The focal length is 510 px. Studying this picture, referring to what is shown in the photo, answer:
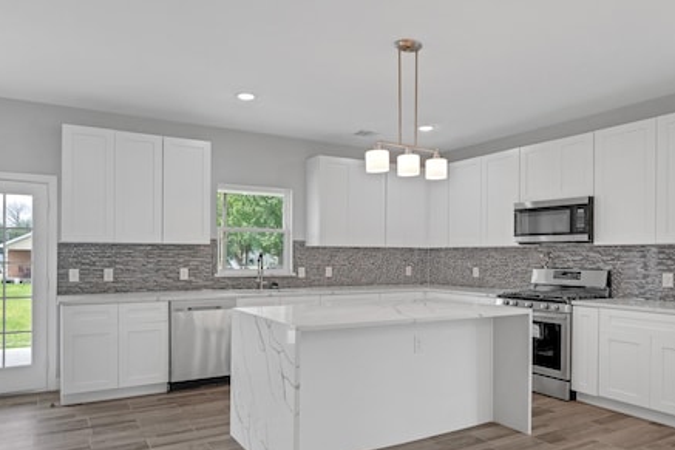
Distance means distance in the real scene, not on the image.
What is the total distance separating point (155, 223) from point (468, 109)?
3052 mm

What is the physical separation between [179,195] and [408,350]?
2.76m

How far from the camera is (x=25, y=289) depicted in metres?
4.32

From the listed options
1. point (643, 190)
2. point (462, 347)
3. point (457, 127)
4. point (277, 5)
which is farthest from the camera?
point (457, 127)

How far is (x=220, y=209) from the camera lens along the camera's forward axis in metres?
5.43

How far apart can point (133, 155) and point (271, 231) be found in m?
1.70

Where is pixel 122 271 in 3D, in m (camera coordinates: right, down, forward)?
(-2.06, 0.45, 4.79)

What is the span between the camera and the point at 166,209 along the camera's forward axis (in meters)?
4.76

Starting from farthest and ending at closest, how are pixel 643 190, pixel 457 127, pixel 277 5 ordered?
pixel 457 127 → pixel 643 190 → pixel 277 5

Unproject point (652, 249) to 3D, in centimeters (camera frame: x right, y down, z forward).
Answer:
(268, 22, 450)

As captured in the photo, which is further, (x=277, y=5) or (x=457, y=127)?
(x=457, y=127)

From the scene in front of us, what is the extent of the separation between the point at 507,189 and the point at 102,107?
4.04 m

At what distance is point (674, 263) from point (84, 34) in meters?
4.71

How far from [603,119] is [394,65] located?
243 centimetres

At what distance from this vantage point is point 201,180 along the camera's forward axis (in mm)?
4975

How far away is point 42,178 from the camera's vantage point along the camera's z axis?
4.44m

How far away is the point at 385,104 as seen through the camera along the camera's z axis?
461 cm

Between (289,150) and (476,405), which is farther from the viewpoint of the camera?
(289,150)

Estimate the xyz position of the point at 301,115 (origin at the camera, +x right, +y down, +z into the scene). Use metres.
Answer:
(-0.34, -1.03, 4.94)

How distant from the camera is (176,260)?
5107 millimetres

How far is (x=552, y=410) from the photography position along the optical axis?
13.4ft

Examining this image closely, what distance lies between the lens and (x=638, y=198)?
4.32 meters

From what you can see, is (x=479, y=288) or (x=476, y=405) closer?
(x=476, y=405)
